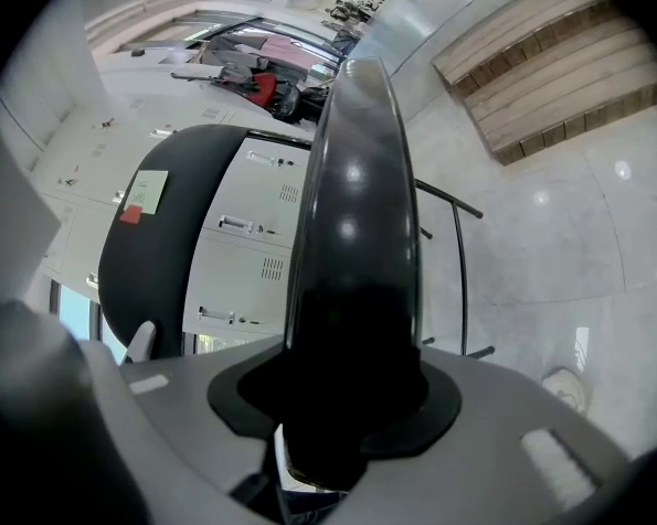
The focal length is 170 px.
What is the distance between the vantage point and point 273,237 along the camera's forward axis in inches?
21.20

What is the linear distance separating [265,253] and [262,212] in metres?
0.14

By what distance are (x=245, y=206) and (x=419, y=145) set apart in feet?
3.19

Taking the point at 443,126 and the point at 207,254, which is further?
the point at 443,126

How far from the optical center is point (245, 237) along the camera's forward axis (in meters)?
0.50

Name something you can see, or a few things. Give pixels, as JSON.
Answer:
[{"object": "thin frame tube", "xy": [463, 275]}]

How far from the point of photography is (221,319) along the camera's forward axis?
44.0 centimetres

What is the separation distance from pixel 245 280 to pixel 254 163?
1.403 feet

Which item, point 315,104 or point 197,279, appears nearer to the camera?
point 197,279

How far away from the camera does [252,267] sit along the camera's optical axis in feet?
1.64

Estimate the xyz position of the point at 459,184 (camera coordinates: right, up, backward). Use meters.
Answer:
(0.553, 0.325, -0.543)

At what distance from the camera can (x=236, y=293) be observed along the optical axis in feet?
1.54

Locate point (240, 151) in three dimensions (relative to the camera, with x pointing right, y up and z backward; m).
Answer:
(-0.340, 0.416, -0.517)

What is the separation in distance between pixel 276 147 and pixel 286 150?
0.142 ft

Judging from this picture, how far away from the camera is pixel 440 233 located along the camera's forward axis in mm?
640

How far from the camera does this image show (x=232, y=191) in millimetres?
496

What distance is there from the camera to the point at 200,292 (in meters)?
0.42

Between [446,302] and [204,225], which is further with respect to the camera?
[446,302]
